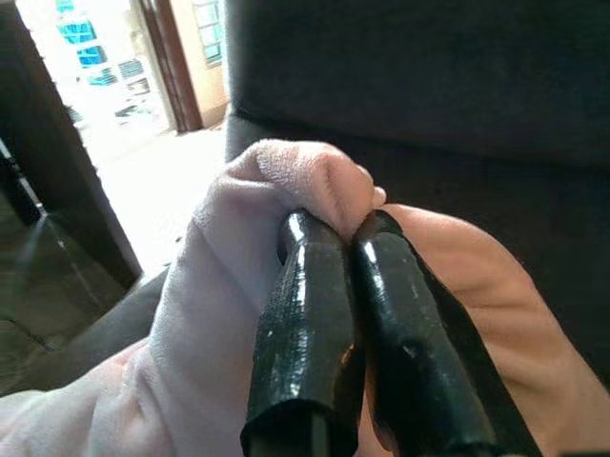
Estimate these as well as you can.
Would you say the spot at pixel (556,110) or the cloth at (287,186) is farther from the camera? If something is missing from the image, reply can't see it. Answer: spot at pixel (556,110)
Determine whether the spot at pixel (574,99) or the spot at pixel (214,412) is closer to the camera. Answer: spot at pixel (214,412)
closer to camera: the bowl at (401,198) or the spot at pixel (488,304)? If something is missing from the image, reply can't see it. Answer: can't see it
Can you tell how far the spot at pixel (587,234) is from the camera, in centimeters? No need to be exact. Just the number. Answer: 32
